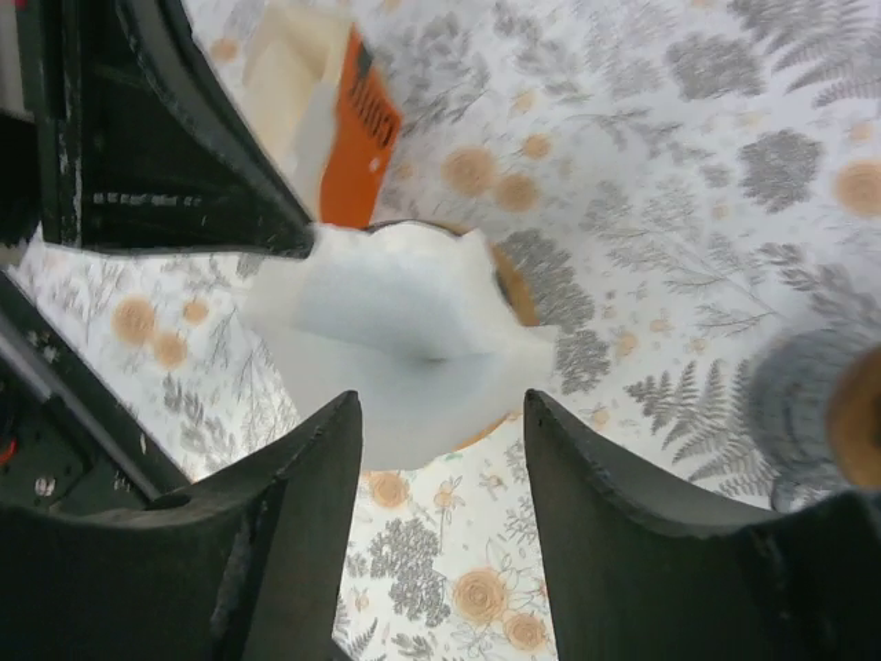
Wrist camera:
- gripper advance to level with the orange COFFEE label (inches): 11.1
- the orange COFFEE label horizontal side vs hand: left
